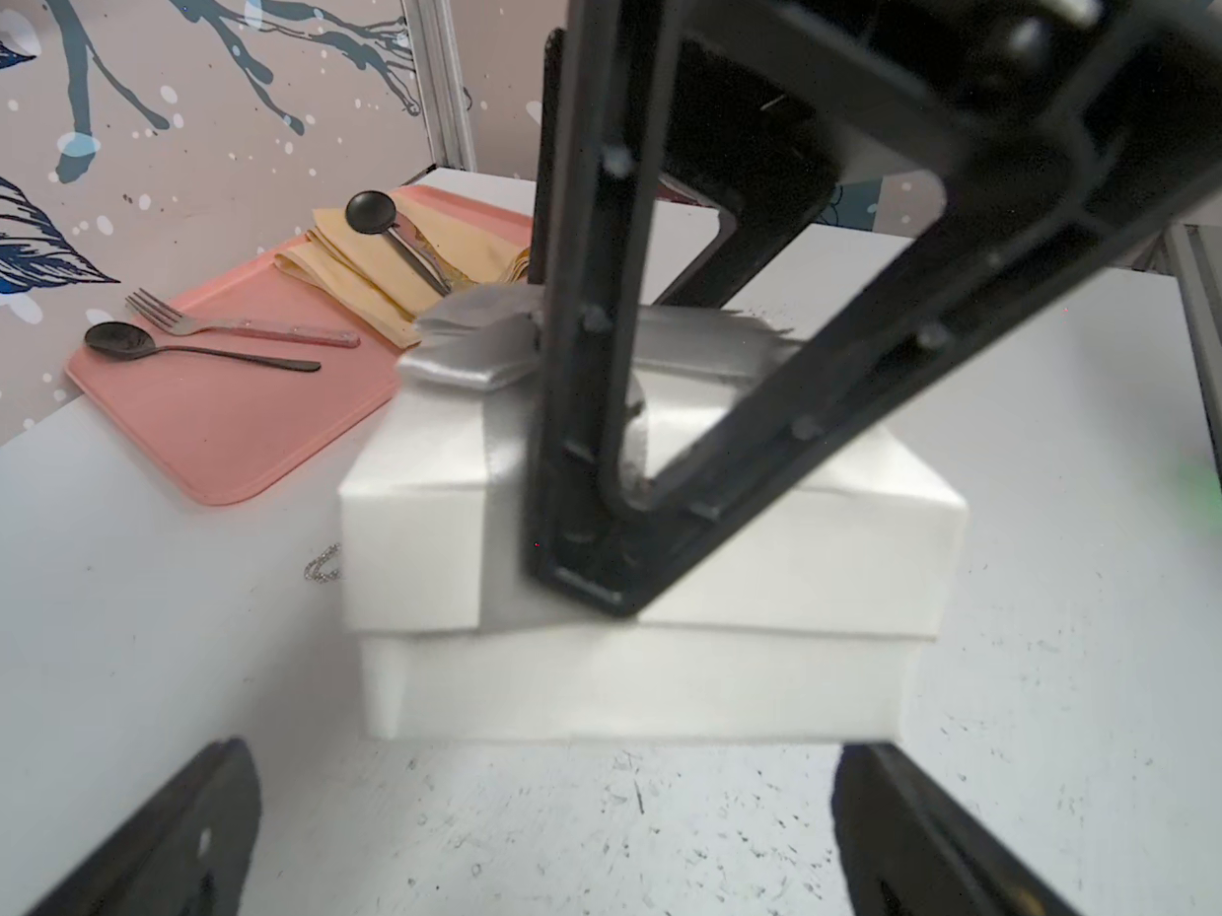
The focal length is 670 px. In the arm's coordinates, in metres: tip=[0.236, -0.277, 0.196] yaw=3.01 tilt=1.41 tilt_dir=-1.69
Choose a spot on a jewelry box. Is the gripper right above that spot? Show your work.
Jewelry box: pixel (421, 547)
Spot straight below the gripper: (544, 765)
Error right in the image ~ -0.009 m
Error up in the image ~ 0.004 m
Image right, in the arm's axes = (cos(yaw), sin(yaw)) = (cos(3.01), sin(3.01)) = (-0.991, 0.131)
Image up, in the arm's axes = (-sin(yaw), cos(yaw)) = (-0.131, -0.991)
Move = error right * image right + error up * image up = -0.009 * (-0.991, 0.131) + 0.004 * (-0.131, -0.991) = (0.008, -0.005) m
New position = tip + move = (0.236, -0.277) + (0.008, -0.005) = (0.244, -0.282) m
Distance to move = sqrt(0.008**2 + (-0.005)**2) = 0.009 m
Lined up (within 0.02 m)? 0.009 < 0.02, so yes
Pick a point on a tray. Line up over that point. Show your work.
Tray: pixel (234, 414)
Spot straight below the gripper: (544, 765)
Error right in the image ~ -0.241 m
Error up in the image ~ 0.328 m
Image right, in the arm's axes = (cos(yaw), sin(yaw)) = (cos(3.01), sin(3.01)) = (-0.991, 0.131)
Image up, in the arm's axes = (-sin(yaw), cos(yaw)) = (-0.131, -0.991)
Move = error right * image right + error up * image up = -0.241 * (-0.991, 0.131) + 0.328 * (-0.131, -0.991) = (0.196, -0.357) m
New position = tip + move = (0.236, -0.277) + (0.196, -0.357) = (0.432, -0.634) m
Distance to move = sqrt(0.196**2 + (-0.357)**2) = 0.407 m
Lined up to begin with (within 0.02 m)? 0.407 >= 0.02, so no
